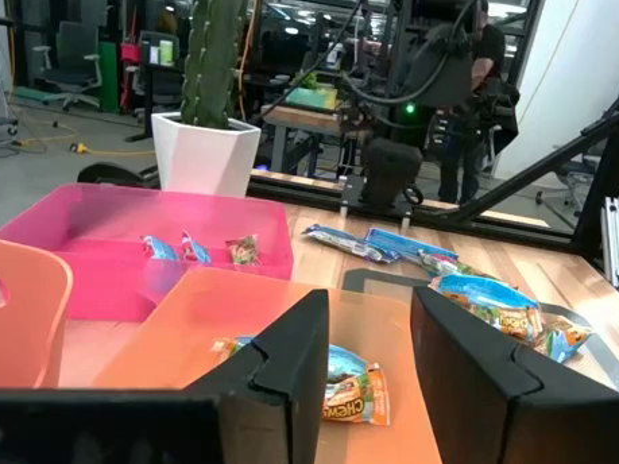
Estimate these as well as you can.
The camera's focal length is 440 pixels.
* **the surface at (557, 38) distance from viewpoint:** 354 centimeters
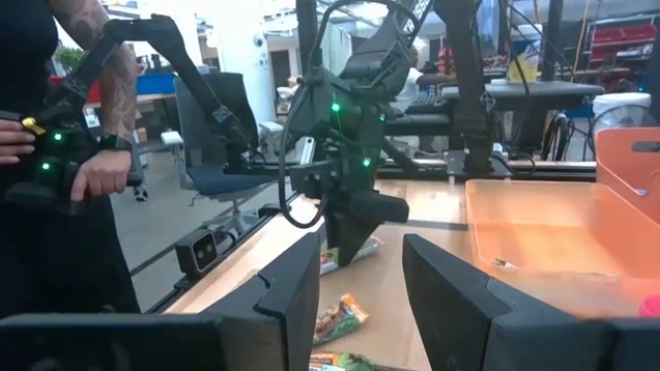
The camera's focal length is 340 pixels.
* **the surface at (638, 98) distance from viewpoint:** 339 centimeters
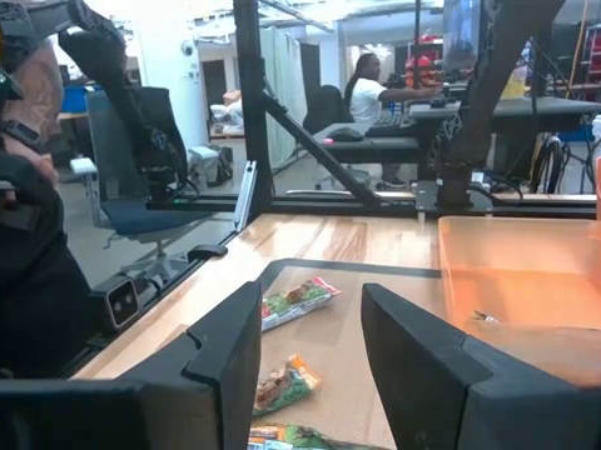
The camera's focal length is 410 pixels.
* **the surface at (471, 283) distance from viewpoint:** 50 centimeters
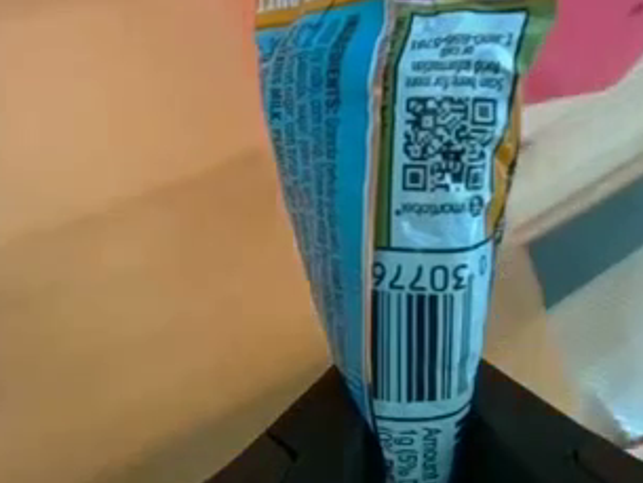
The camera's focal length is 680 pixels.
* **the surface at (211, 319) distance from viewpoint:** 17 centimeters
